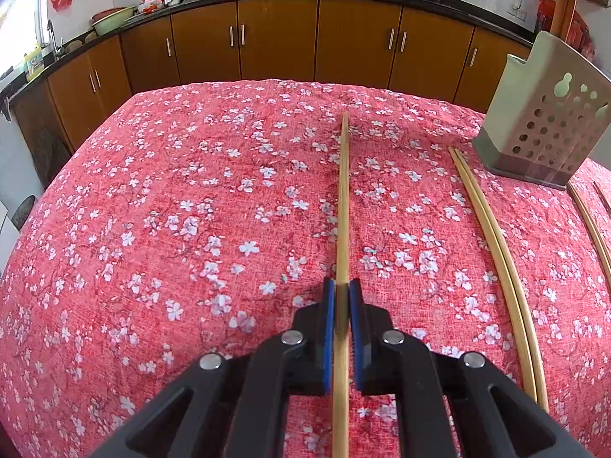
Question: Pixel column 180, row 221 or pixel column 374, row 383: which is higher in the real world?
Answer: pixel column 374, row 383

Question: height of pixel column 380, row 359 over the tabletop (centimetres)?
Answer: 4.3

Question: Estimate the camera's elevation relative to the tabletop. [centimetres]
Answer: 12.5

